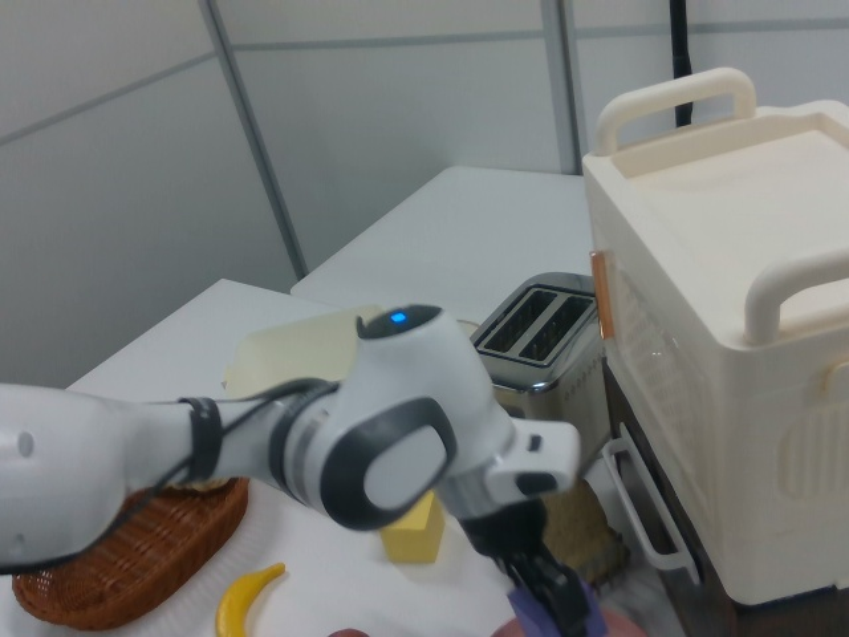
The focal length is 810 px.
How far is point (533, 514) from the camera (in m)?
0.684
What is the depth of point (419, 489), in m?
0.590
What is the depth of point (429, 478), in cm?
59.3
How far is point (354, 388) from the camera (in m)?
0.597
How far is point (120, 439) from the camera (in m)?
0.495
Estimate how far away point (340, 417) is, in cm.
58.7
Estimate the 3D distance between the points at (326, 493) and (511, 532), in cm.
18.4
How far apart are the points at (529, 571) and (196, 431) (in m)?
0.308
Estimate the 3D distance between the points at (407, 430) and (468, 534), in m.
0.163
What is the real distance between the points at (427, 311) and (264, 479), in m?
0.197
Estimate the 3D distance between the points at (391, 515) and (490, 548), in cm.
13.9
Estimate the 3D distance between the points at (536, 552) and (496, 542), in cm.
3.8
